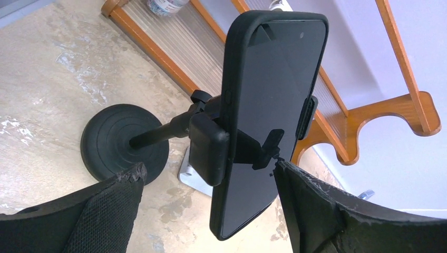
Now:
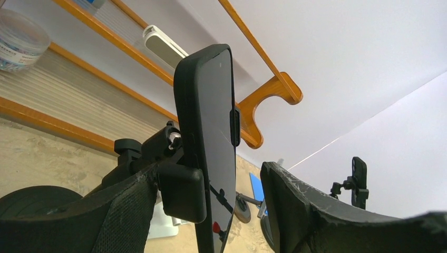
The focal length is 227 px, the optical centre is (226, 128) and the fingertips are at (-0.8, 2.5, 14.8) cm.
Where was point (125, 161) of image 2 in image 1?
[194, 109]
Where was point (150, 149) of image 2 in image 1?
[212, 105]
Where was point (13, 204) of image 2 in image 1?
[119, 112]
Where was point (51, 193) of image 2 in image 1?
[145, 116]
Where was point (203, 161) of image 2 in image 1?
[233, 126]
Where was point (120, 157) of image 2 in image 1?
[192, 105]
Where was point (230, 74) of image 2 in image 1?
[319, 53]
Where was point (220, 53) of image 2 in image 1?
[305, 21]
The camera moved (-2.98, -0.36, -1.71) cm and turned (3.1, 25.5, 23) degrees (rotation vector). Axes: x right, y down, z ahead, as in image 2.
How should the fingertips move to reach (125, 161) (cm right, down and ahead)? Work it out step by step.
Same point in image 1: (194, 109)
Lens distortion: small
With the camera's turn undone = (194, 109) rotated by (-3.1, -25.5, -23) degrees = (75, 158)
Parallax in x = 75 - 125 = -50 px
Pixels from centre = 75 - 226 = -151 px
Depth = (focal length * move right - pixels from centre * move ahead) / parallax = (227 * (-2.98) - (-151) * (-1.71)) / (-50) = (-676.46 - 258.21) / (-50) = -934.67 / (-50) = 18.7 cm
Right of the camera = (x - centre x) * depth / focal length = (125 - 226) * 18.7 / 227 = -8.3 cm
Down from the camera = (y - centre y) * depth / focal length = (161 - 128) * 18.7 / 227 = 2.7 cm
Offset = (right, down, depth) - fingertips = (-8.3, 2.7, 18.7) - (-0.8, 2.5, 14.8) = (-7.5, 0.2, 3.9) cm
Between the fingers? no
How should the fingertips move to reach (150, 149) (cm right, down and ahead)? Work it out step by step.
Same point in image 1: (212, 105)
Lens distortion: small
With the camera's turn undone = (212, 105) rotated by (-3.1, -25.5, -23) degrees = (96, 145)
Parallax in x = 96 - 150 = -54 px
Pixels from centre = 96 - 226 = -130 px
Depth = (focal length * move right - pixels from centre * move ahead) / parallax = (227 * (-2.98) - (-130) * (-1.71)) / (-54) = (-676.46 - 222.3) / (-54) = -898.76 / (-54) = 16.6 cm
Right of the camera = (x - centre x) * depth / focal length = (150 - 226) * 16.6 / 227 = -5.6 cm
Down from the camera = (y - centre y) * depth / focal length = (149 - 128) * 16.6 / 227 = 1.5 cm
Offset = (right, down, depth) - fingertips = (-5.6, 1.5, 16.6) - (-0.8, 2.5, 14.8) = (-4.8, -1.0, 1.8) cm
Between the fingers? no
